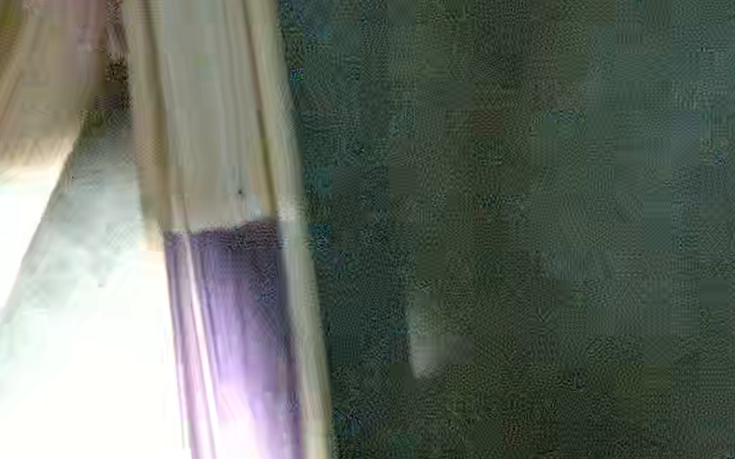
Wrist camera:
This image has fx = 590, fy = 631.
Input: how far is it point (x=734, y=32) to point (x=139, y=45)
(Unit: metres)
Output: Just about 0.09 m.
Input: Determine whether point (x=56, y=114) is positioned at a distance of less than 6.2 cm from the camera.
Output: no
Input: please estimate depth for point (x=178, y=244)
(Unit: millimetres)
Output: 95 mm from the camera.
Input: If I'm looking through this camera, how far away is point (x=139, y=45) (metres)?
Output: 0.09 m or so.
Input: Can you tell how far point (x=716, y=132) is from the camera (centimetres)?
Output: 9 cm, roughly.
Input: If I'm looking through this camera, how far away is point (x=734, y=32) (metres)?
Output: Estimated at 0.09 m.
